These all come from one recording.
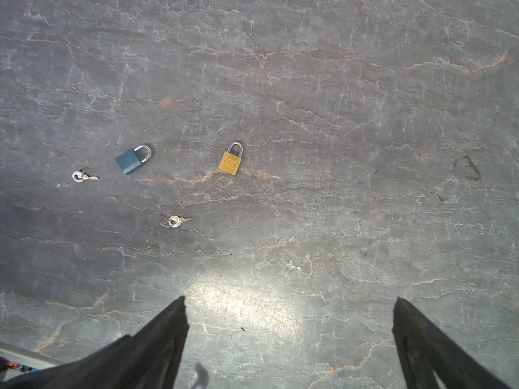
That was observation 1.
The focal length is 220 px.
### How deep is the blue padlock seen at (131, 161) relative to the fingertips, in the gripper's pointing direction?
21.2 cm

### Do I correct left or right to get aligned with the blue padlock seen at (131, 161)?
Left

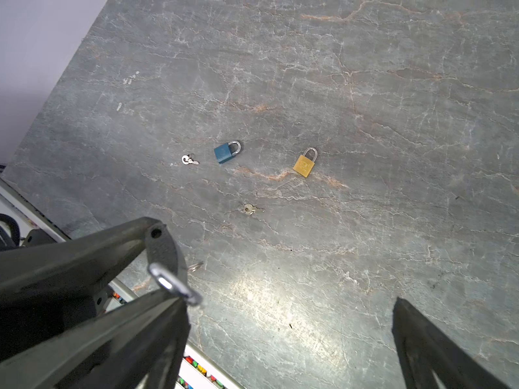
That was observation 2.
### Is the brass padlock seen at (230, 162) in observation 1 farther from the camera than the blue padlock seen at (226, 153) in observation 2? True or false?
False

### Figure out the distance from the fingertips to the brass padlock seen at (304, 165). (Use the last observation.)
24.4 cm

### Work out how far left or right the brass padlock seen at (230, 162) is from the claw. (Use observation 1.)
Left by 7.7 cm

